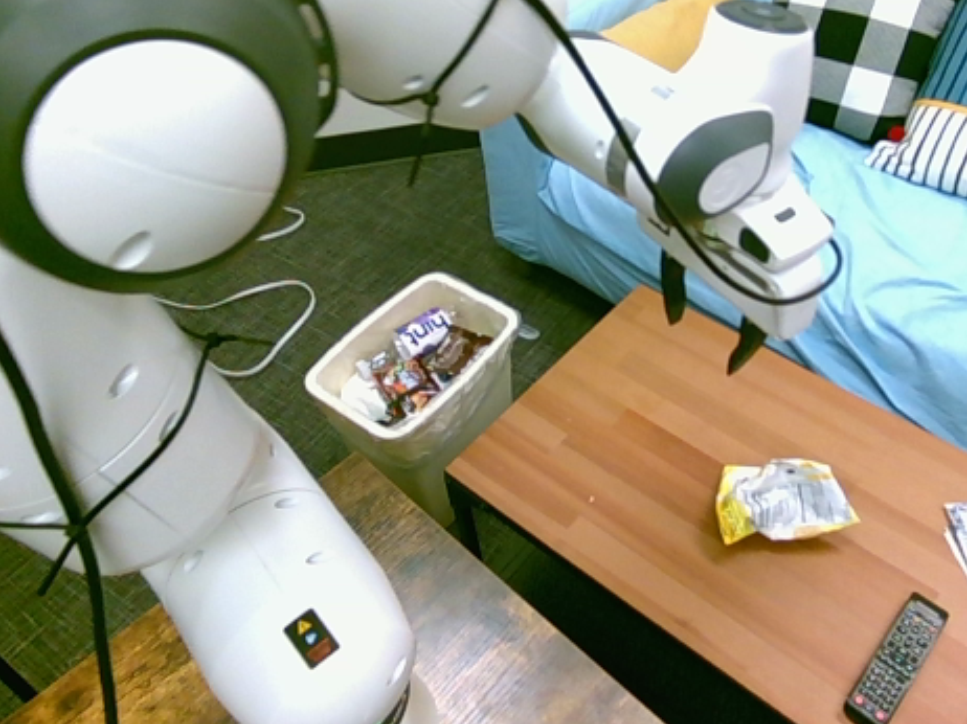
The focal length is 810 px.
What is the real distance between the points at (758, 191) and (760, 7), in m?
0.14
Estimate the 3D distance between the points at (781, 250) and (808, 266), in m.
0.04
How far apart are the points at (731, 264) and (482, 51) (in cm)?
40.1
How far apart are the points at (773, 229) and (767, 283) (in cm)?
5.7
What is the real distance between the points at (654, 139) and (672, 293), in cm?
29.5
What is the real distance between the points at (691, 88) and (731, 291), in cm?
22.4
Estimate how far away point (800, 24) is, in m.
0.56
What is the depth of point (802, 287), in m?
0.66
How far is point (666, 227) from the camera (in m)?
0.77
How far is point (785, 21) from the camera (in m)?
0.56
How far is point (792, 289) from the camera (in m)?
0.65
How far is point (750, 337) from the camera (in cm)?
73.9
